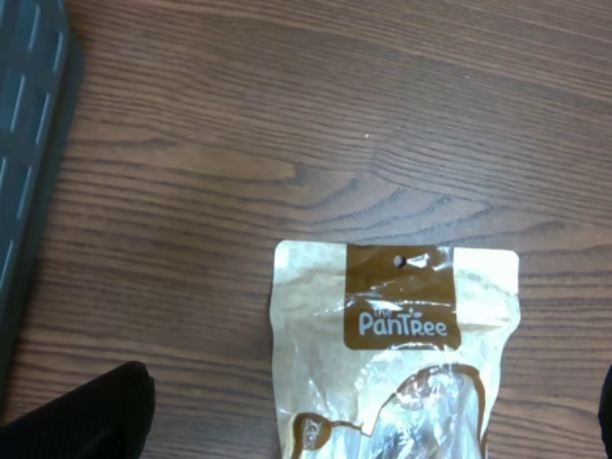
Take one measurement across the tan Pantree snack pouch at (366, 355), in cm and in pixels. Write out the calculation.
True span ≈ 14.0 cm
Opposite edges: (273, 355), (500, 355)
Span in pixels = 500 − 273 = 227 px
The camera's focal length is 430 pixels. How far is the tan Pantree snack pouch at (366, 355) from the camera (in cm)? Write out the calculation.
Depth = focal length × true span / span in pixels = 430 × 14.0 / 227 = 26.5 cm
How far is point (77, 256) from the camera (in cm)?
24.5
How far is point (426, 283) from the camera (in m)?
0.265
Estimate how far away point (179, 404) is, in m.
0.250
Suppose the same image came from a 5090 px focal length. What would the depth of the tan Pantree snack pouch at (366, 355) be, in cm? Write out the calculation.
Depth = focal length × true span / span in pixels = 5090 × 14.0 / 227 = 313.9 cm
